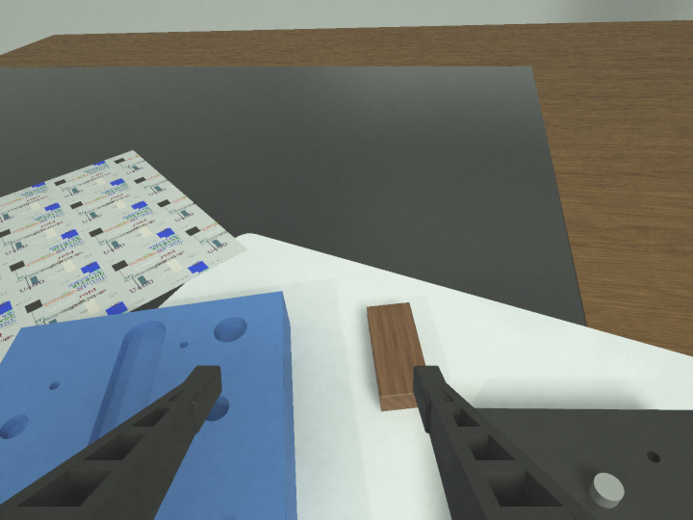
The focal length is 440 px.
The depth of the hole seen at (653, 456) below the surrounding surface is 0.3 cm.
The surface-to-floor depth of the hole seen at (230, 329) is 1.2 cm.
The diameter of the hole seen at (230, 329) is 2.1 cm.
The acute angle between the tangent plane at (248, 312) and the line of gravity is 90°.
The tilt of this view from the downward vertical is 50°.
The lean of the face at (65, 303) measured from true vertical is 90°.
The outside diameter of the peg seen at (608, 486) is 1.2 cm.
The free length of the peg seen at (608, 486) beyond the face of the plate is 0.8 cm.
